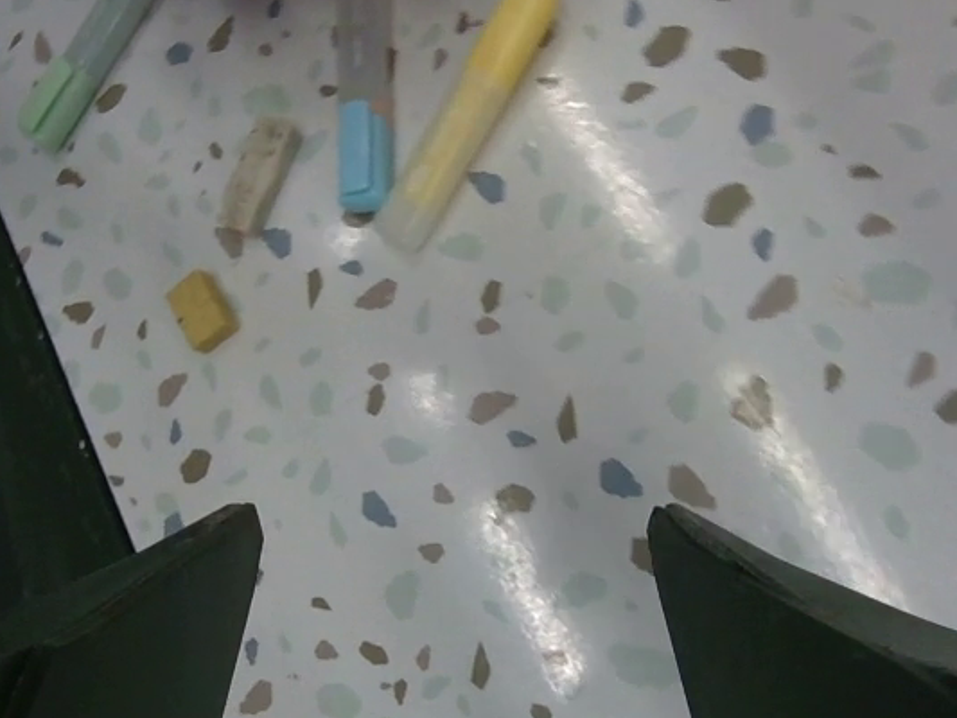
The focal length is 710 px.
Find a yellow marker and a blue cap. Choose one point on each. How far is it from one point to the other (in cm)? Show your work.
Yellow marker: at (512, 35), depth ≈ 28.2 cm
Blue cap: at (365, 133), depth ≈ 30.1 cm
Gap across the image ≈ 6.9 cm
Depth gap = 30.1 − 28.2 = 1.9 cm
Total distance = √(gap across the image² + depth gap²) = √(6.9² + 1.9²) = 7.2 cm
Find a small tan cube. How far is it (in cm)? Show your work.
Position in the image: (205, 318)
Edges: (183, 279), (220, 342)
Span in the image = √((220 − 183)² + (342 − 279)²) = 73 px
True span ≈ 3.5 cm
Depth = focal length × true span / span in the image = 710 × 3.5 / 73 = 34.0 cm
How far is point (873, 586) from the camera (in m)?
0.246
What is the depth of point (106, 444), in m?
0.354
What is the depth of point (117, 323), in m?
0.357
